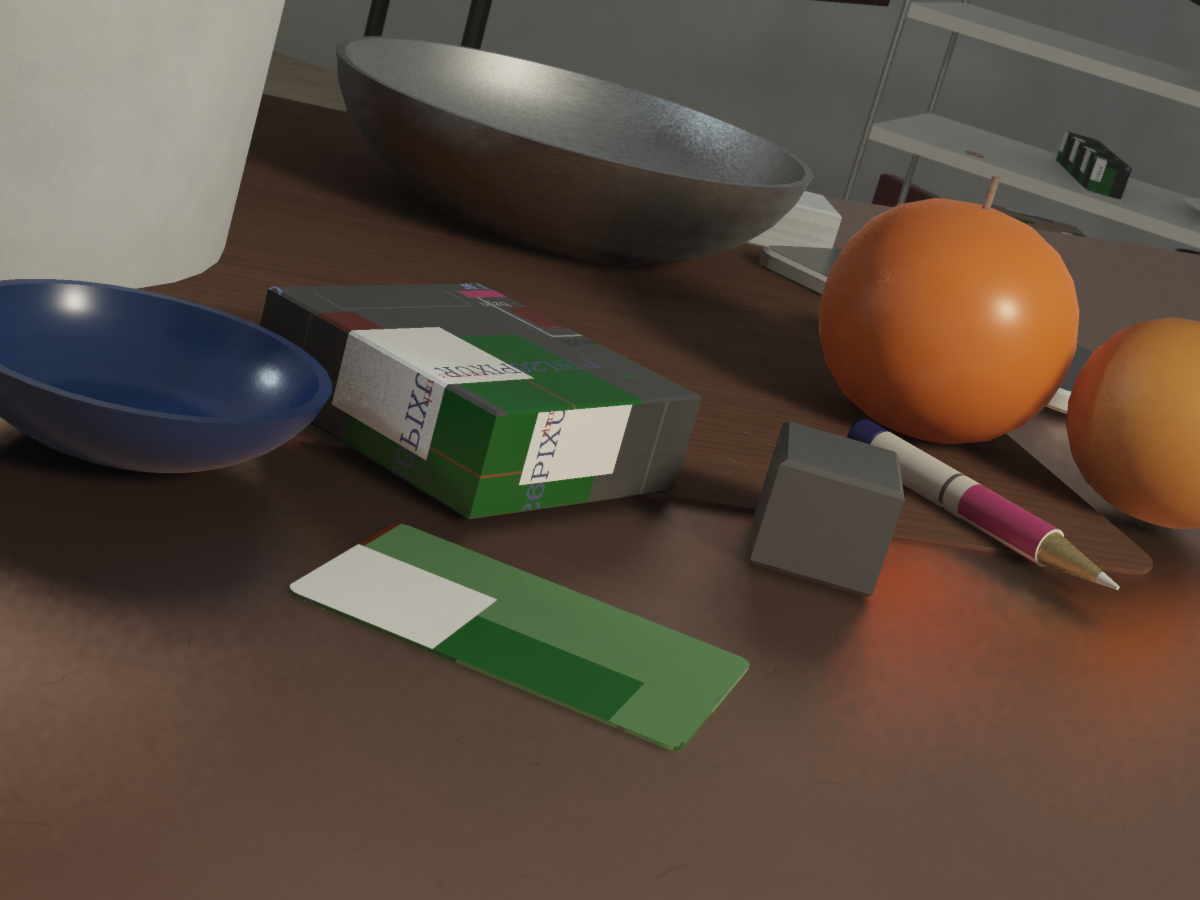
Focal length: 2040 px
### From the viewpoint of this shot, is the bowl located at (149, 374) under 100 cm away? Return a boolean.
true

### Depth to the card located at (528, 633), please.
approximately 41.9 cm

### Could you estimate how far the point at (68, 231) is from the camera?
approximately 54.0 cm

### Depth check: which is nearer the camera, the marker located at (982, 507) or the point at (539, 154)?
the marker located at (982, 507)

